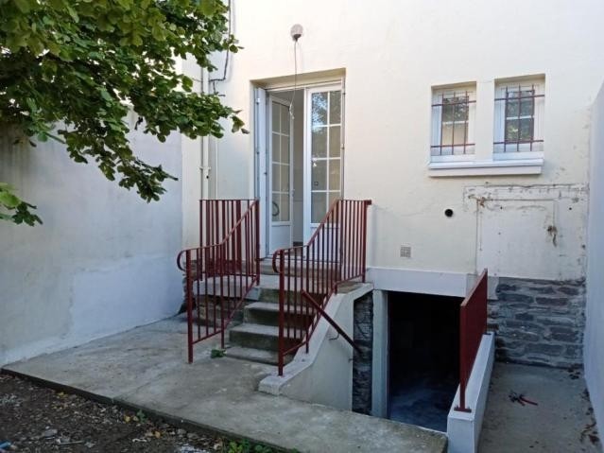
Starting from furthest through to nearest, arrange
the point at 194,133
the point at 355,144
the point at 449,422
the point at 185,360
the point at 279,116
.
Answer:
1. the point at 279,116
2. the point at 355,144
3. the point at 185,360
4. the point at 194,133
5. the point at 449,422

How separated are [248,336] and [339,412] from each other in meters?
1.48

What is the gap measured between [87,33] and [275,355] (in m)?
2.93

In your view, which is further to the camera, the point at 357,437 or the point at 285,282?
the point at 285,282

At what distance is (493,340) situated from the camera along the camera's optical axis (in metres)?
4.74

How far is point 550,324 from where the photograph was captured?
4615mm

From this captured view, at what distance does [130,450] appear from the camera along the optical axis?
9.68 ft

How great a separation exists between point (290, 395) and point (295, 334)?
0.61m

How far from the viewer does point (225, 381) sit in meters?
3.81

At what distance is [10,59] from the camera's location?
2812 millimetres

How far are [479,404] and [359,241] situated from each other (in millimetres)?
2278

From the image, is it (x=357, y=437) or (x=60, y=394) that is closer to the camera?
(x=357, y=437)

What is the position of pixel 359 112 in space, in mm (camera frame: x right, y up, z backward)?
(657, 1303, -5433)

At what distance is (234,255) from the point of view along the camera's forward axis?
16.9 feet

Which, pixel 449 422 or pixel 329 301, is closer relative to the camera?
pixel 449 422

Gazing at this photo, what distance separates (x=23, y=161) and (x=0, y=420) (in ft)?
7.24

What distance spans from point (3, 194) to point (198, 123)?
7.49 feet

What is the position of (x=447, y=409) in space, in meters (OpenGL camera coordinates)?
(1.78, -2.24, -5.85)

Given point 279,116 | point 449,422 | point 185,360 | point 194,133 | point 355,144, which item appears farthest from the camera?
point 279,116

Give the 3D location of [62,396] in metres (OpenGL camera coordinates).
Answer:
(-1.87, -1.33, -3.72)

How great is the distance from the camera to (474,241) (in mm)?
4901

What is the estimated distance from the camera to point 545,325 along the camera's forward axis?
4.63 m

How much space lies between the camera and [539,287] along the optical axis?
4642 mm
